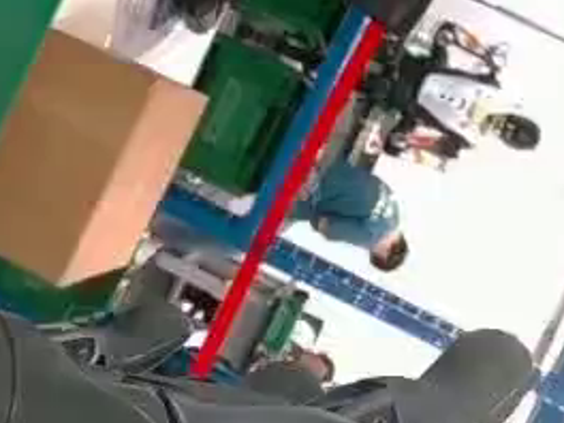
Please give distance of the spot at x=63, y=129 from the cardboard box at pixel x=82, y=157.
Approximately 3.1 centimeters.
